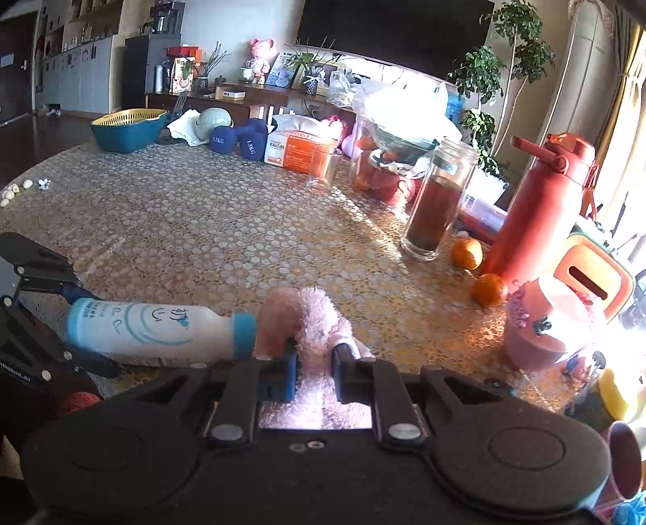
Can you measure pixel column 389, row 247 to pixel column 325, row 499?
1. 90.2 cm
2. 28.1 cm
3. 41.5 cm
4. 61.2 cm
3
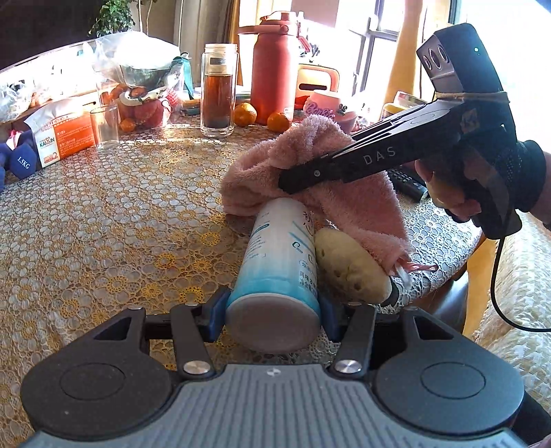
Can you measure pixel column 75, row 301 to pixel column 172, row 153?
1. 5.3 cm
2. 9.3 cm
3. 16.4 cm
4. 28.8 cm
4
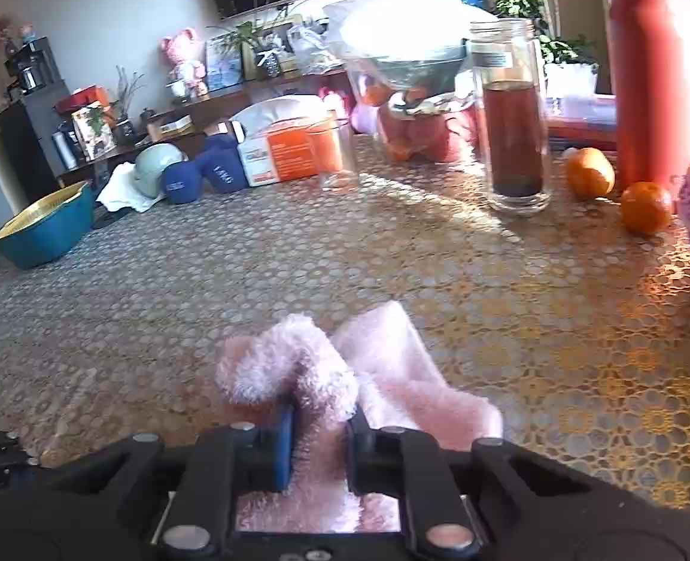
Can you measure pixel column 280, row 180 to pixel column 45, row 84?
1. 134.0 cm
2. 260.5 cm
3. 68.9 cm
2
